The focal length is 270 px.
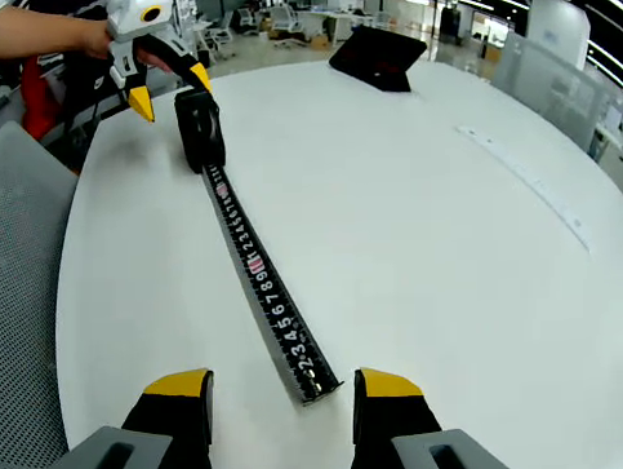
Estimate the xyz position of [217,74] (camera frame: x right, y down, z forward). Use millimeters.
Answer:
(-1029, -1831, 2588)

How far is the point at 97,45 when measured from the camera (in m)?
0.215

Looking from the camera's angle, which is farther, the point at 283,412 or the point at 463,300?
the point at 463,300

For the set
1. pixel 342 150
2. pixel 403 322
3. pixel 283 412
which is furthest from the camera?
pixel 342 150

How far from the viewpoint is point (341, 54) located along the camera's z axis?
0.566 m

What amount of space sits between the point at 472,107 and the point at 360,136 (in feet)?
1.092

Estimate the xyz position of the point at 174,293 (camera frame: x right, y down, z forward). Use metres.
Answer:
(-0.102, 0.045, 0.184)

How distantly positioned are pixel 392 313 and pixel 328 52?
4018mm

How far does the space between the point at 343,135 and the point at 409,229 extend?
0.543 ft

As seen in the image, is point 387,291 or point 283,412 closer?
point 283,412

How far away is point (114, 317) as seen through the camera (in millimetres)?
165

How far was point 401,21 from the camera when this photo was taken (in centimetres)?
386.6

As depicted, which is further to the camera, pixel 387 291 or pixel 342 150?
pixel 342 150

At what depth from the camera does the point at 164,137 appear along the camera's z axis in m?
0.339

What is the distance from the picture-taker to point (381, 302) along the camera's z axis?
0.187m

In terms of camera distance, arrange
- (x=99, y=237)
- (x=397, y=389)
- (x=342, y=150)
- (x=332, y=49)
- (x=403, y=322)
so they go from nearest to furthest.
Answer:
(x=397, y=389), (x=403, y=322), (x=99, y=237), (x=342, y=150), (x=332, y=49)

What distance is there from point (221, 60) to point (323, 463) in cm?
406.7

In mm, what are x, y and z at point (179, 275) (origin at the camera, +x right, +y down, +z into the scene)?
(-102, 33, 195)

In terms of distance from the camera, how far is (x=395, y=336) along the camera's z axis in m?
0.171

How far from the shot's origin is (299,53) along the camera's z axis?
3.127 metres

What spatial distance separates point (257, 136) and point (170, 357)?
0.903ft

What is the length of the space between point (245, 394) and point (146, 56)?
41.1 cm

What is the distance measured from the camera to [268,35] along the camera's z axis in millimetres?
3845
